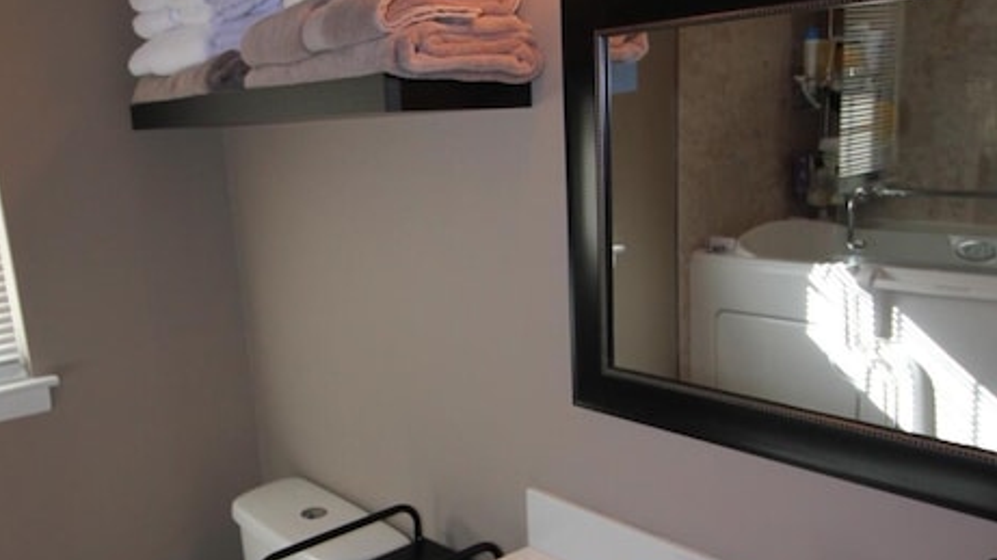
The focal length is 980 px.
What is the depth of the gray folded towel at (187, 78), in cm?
184.1
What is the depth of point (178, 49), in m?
1.92
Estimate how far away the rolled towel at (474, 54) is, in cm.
132.9
